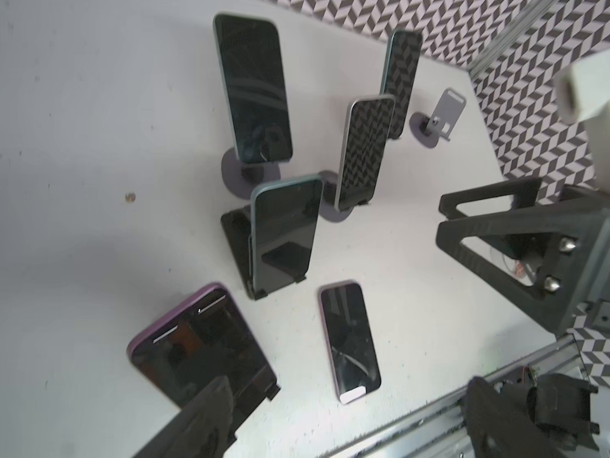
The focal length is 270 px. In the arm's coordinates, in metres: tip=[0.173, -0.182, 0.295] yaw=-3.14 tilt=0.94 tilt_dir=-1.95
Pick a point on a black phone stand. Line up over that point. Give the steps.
Black phone stand: pixel (236, 221)
Where the gripper would land: (243, 368)
Gap right in the image ≈ -0.017 m
Gap up in the image ≈ 0.165 m
Image right, in the arm's axes = (cos(yaw), sin(yaw)) = (cos(-3.14), sin(-3.14)) = (-1.000, -0.002)
Image up, in the arm's axes = (-sin(yaw), cos(yaw)) = (0.002, -1.000)
Move = gap right × image right + gap up × image up = -0.017 × (-1.000, -0.002) + 0.165 × (0.002, -1.000) = (0.017, -0.165) m
Target = tip + move = (0.173, -0.182) + (0.017, -0.165) = (0.190, -0.347) m
Length of the move = √(0.017² + (-0.165)²) = 0.166 m
Lined up before moving (within 0.02 m)? 0.166 ≥ 0.02, so no
